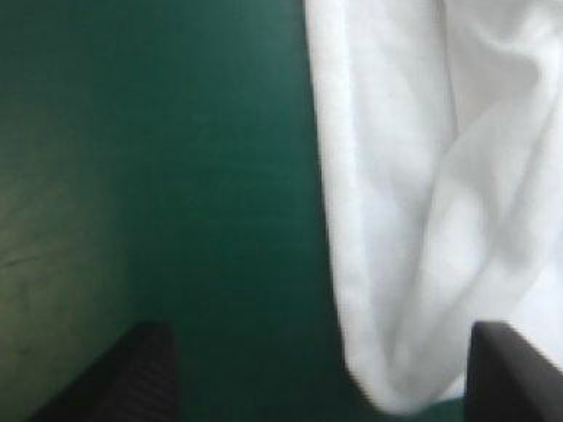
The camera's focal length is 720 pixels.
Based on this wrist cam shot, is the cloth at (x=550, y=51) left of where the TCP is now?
No.
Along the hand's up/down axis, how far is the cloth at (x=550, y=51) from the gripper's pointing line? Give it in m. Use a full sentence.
Measured in the wrist cam image, the cloth at (x=550, y=51)'s vertical distance from the end effector's aim line is 0.047 m up.
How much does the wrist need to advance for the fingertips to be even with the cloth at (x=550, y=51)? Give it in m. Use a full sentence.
The cloth at (x=550, y=51) lies ahead of the gripper tips, along the gripper axis, by 0.038 m.
